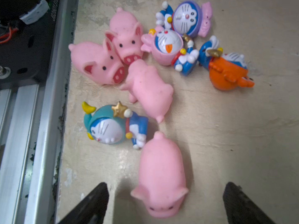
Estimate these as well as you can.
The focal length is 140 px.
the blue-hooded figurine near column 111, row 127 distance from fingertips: 5.5 centimeters
